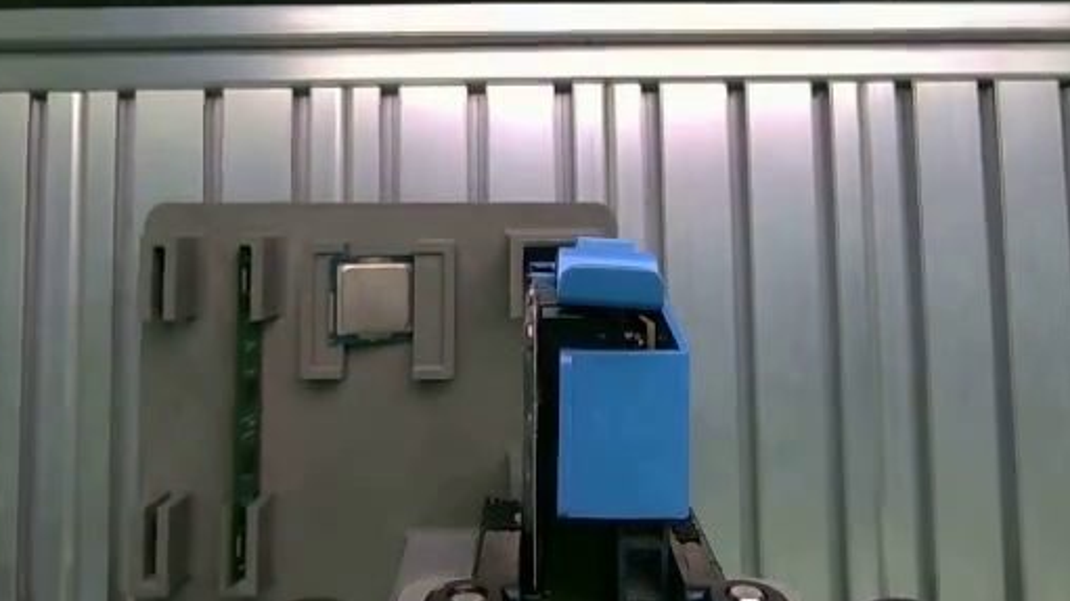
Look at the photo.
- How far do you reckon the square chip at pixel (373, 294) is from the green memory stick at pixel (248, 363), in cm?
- 5.8 cm.
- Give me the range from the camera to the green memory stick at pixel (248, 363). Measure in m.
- 0.341 m.
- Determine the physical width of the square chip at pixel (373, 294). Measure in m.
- 0.031 m.
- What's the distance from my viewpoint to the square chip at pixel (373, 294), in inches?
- 13.9 in.
